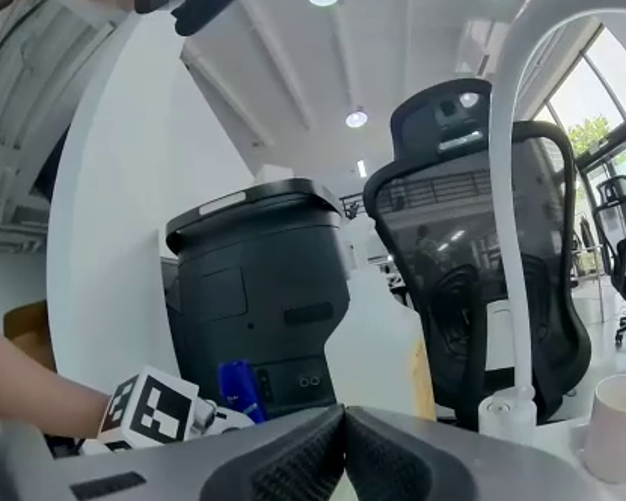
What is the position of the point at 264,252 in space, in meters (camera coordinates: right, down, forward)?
(-0.122, 0.004, 0.580)

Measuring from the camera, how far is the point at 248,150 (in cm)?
695.6

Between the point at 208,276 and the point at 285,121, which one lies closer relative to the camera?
the point at 208,276

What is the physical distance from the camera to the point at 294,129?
7024mm

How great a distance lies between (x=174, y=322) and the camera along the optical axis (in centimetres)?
66.6

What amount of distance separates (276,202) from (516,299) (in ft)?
1.698

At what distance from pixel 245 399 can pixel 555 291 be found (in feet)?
2.315

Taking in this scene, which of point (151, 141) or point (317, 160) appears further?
point (317, 160)

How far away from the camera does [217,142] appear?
9.396 ft

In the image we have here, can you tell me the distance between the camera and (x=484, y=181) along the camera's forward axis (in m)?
0.417

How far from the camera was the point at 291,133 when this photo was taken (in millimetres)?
7106

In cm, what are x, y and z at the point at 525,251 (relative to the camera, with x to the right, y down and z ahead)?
(48.0, -1.9, 39.4)

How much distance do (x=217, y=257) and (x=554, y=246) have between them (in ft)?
2.745

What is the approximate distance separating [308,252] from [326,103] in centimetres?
706.5

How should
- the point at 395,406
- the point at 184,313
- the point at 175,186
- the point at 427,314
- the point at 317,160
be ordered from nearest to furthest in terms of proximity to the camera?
the point at 395,406
the point at 427,314
the point at 184,313
the point at 175,186
the point at 317,160

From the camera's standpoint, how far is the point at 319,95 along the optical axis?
19.603 ft

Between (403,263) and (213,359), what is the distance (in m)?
0.572

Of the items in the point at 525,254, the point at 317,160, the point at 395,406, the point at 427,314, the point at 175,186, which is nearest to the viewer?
the point at 395,406

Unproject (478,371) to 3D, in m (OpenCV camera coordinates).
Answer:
(0.366, 0.259, 0.376)

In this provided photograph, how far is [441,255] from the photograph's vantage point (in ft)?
1.649

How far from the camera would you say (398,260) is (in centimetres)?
56.1

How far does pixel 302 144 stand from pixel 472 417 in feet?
25.248

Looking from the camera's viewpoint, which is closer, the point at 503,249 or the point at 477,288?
the point at 503,249
